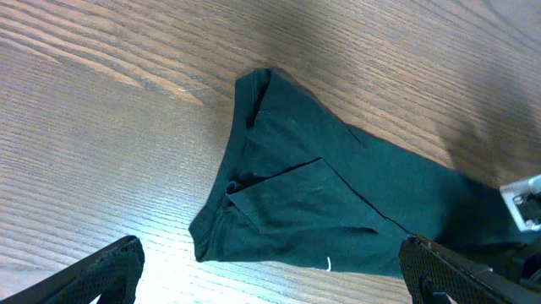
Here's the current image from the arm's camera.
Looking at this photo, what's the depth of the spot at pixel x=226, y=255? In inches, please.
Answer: It's roughly 10.6 inches from the lens.
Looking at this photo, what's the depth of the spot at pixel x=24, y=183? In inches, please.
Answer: It's roughly 9.5 inches from the lens.
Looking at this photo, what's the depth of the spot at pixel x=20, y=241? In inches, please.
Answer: It's roughly 9.4 inches from the lens.
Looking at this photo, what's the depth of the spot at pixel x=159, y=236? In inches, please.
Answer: It's roughly 10.3 inches from the lens.
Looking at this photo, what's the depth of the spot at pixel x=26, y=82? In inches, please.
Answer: It's roughly 9.7 inches from the lens.
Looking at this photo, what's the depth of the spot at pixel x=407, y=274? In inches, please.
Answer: It's roughly 3.6 inches from the lens.
